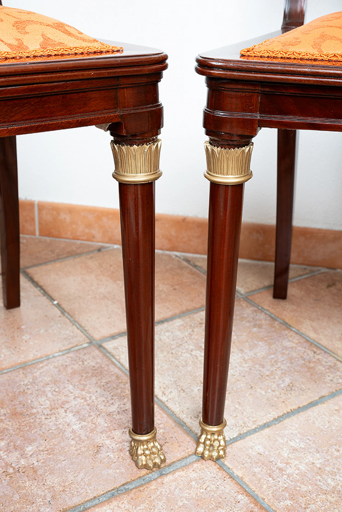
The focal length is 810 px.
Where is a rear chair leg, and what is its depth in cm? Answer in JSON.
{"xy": [284, 209], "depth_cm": 145.1}
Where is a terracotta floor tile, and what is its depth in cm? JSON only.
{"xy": [107, 295], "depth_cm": 157.1}
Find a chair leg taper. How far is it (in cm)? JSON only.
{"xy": [139, 286], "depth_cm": 109.0}
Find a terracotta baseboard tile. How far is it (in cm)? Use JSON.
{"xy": [79, 222], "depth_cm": 180.8}
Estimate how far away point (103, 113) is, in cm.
101.0
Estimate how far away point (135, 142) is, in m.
1.038
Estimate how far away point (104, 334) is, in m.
1.436
